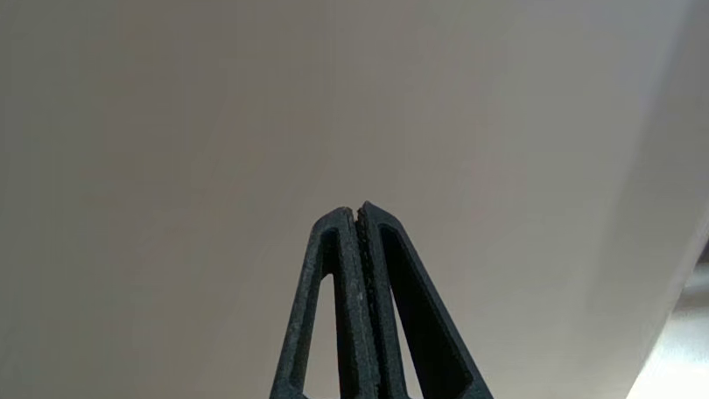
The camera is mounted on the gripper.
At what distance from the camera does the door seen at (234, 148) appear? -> Roughly 564 millimeters from the viewpoint.
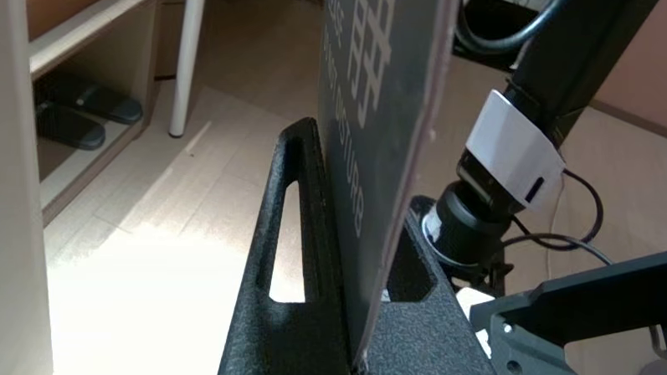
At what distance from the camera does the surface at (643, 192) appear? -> Roughly 2037 millimeters from the viewpoint.
